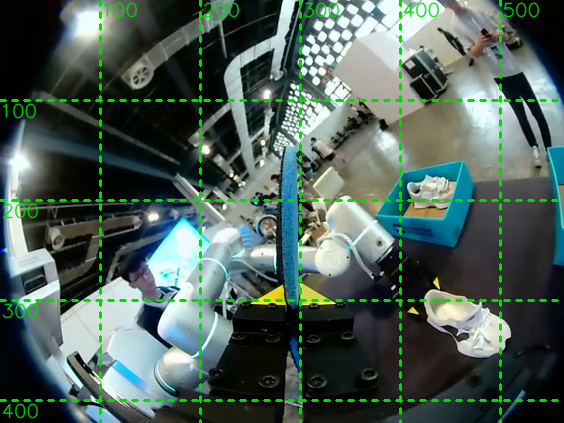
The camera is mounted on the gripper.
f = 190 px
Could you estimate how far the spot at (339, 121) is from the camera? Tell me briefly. 693 cm.
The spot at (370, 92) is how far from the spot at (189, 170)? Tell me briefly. Somewhere around 720 cm.
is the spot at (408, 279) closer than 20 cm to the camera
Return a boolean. false
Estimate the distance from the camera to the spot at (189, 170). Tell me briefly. Somewhere near 636 cm.
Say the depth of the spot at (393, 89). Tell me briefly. 401 cm from the camera.
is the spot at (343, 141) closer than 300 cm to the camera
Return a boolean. false
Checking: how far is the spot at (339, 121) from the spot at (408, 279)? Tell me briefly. Looks like 794 cm.
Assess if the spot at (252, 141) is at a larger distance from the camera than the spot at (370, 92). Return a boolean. true
